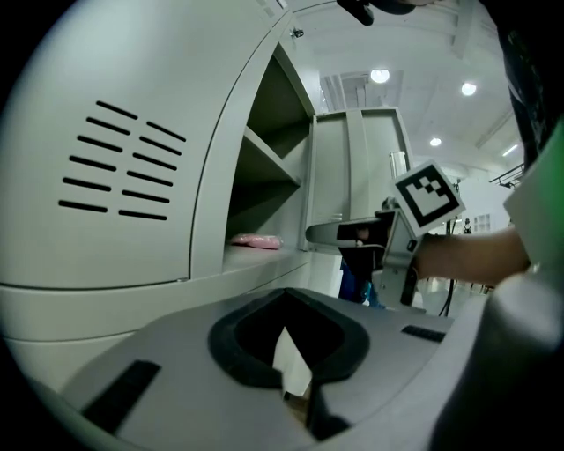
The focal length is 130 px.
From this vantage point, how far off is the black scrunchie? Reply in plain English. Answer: I can't see the black scrunchie here.
Please estimate how far the pink packet seen at (x=256, y=240) lies from the spot at pixel (x=274, y=242). Reply in plain English. Answer: Going straight from the pink packet seen at (x=256, y=240) to the spot at pixel (x=274, y=242) covers 4.3 cm.
which one closer to camera, the spot at pixel (x=258, y=138) or the spot at pixel (x=248, y=239)? Reply in plain English. Answer: Of the spot at pixel (x=258, y=138) and the spot at pixel (x=248, y=239), the lower depth value goes to the spot at pixel (x=258, y=138).
What's the distance from my viewpoint to the spot at pixel (x=254, y=121)? Reply in plain English. Answer: The distance from the camera to the spot at pixel (x=254, y=121) is 42.4 cm.
